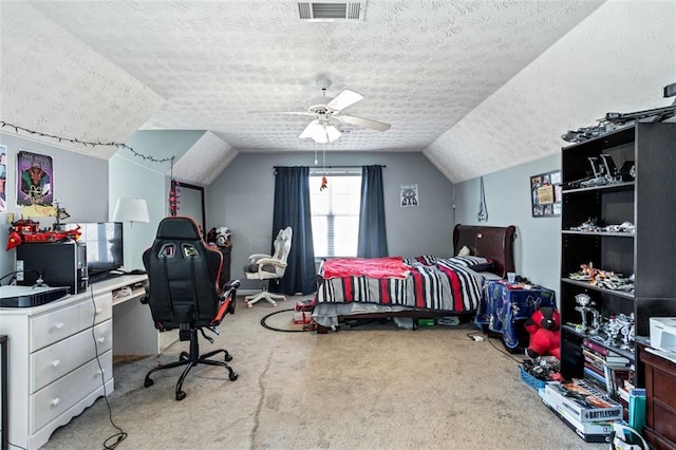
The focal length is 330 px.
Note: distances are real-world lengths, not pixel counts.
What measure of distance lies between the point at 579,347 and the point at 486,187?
2731mm

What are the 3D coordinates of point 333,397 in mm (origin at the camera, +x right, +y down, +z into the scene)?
(-36, 1297, 2516)

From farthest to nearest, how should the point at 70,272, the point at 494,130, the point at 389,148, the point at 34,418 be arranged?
the point at 389,148 > the point at 494,130 > the point at 70,272 > the point at 34,418

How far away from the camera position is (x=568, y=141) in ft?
8.29

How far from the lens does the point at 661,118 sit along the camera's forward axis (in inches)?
76.7

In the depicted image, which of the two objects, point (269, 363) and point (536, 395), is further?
point (269, 363)

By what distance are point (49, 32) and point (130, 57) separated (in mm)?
517

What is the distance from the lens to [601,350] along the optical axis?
2273 millimetres

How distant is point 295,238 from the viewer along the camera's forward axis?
602 centimetres

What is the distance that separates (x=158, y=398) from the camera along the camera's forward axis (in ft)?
8.30

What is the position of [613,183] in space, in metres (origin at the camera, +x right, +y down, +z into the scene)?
(1.79, -0.27, 2.18)

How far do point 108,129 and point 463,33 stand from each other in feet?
10.1

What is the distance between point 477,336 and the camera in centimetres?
375

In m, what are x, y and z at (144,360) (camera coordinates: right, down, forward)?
(-1.85, 1.30, 3.21)

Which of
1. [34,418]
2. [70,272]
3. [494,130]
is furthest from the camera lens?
[494,130]

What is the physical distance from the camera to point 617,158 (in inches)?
97.9

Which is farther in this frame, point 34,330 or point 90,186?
point 90,186

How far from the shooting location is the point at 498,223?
14.9 feet

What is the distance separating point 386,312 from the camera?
3934 mm

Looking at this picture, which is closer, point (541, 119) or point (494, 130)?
point (541, 119)

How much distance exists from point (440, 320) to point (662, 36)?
3.28 m

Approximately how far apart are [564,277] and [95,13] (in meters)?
3.66

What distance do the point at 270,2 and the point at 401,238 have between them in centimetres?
486
